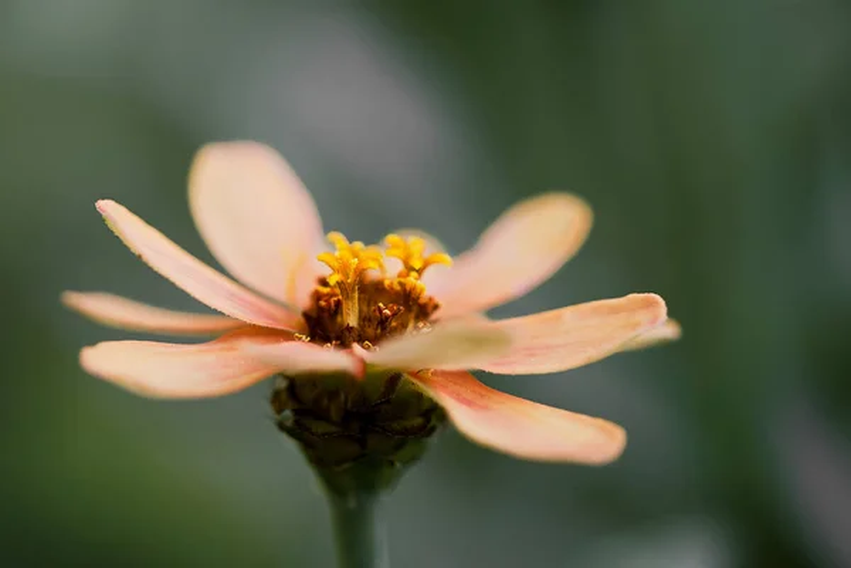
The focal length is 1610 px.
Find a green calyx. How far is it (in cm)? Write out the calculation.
Pixel: (358, 426)
Opposite edges: (274, 411), (430, 436)
Size in pixels = sqrt((430 - 274)^2 + (436 - 411)^2) = 158 px
Actual size: about 1.2 cm
Distance = focal length * actual size / size in pixels = 1610 * 1.2 / 158 = 12.2 cm
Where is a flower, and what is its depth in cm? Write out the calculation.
Pixel: (365, 308)
Opposite edges: (71, 291), (671, 338)
Size in pixels = sqrt((671 - 71)^2 + (338 - 291)^2) = 602 px
Actual size: about 4.9 cm
Distance = focal length * actual size / size in pixels = 1610 * 4.9 / 602 = 13.1 cm
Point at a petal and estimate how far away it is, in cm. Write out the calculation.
Pixel: (521, 422)
Opposite edges: (413, 377), (620, 453)
Size in pixels = sqrt((620 - 413)^2 + (453 - 377)^2) = 221 px
Actual size: about 1.6 cm
Distance = focal length * actual size / size in pixels = 1610 * 1.6 / 221 = 11.7 cm
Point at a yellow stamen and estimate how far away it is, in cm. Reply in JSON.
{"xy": [349, 270], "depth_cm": 13.6}
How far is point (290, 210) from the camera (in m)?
0.15
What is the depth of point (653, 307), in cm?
12.5
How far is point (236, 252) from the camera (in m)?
0.15
